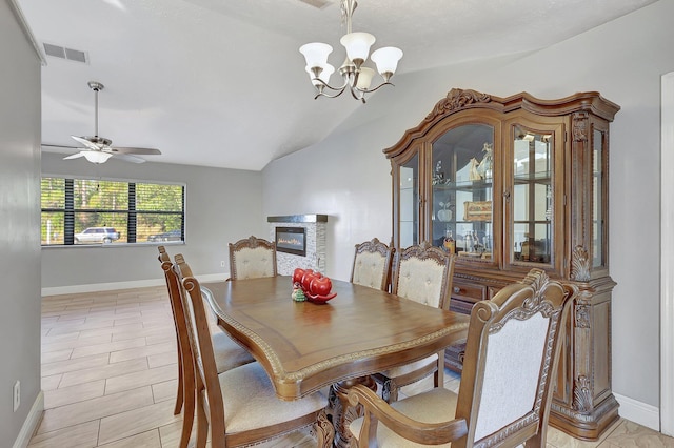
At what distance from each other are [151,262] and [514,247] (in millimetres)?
6349

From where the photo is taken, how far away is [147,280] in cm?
656

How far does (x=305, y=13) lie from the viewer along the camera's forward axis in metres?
2.48

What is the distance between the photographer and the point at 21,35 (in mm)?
1949

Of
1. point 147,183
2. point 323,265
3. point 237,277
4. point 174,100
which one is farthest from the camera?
point 147,183

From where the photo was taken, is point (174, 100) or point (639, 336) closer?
point (639, 336)

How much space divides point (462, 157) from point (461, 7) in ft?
3.55

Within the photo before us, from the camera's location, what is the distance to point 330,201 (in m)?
5.36

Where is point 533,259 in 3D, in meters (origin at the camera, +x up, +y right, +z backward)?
(-0.24, 1.34, -2.37)

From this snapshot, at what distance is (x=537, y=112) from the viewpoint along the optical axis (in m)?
2.27

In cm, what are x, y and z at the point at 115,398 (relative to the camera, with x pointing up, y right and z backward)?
(-126, -161, -251)

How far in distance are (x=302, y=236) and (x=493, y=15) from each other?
164 inches

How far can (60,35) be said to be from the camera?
304 centimetres

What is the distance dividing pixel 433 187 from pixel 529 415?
211 cm

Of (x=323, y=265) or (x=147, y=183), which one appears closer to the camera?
(x=323, y=265)

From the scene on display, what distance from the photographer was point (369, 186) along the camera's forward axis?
4520 millimetres

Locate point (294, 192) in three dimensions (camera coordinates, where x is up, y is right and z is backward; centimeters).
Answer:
(58, -79, -641)

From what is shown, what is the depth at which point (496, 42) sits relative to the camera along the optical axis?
2.72 metres

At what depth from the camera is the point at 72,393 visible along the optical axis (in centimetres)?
256

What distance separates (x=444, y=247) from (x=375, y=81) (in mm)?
2163

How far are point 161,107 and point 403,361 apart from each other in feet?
15.1

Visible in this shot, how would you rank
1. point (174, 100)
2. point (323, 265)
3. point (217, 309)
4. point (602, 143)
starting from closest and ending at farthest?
point (217, 309) → point (602, 143) → point (174, 100) → point (323, 265)
